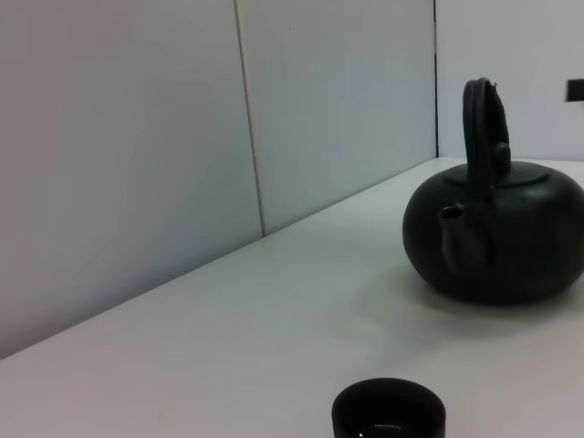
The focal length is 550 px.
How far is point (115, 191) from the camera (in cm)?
46.1
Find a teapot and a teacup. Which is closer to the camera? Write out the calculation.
Teapot: at (502, 237), depth ≈ 36.2 cm
Teacup: at (388, 415), depth ≈ 27.8 cm
Compare the depths: 27.8 < 36.2
Answer: teacup
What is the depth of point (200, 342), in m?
0.393
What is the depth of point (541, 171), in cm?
39.0
